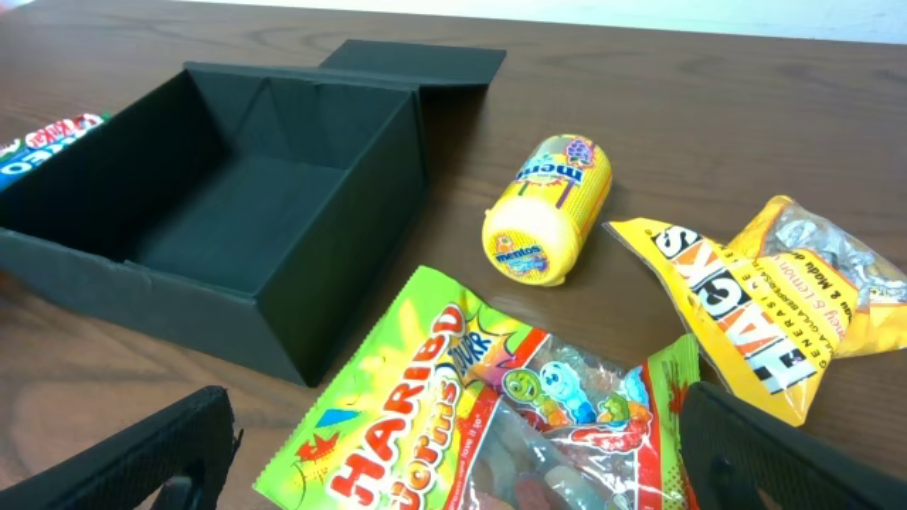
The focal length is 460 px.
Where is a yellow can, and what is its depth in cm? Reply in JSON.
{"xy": [543, 214], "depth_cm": 25.0}
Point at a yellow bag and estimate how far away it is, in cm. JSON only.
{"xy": [788, 296], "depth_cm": 19.9}
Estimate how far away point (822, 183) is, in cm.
32.5
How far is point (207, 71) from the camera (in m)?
0.348
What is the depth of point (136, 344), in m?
0.275
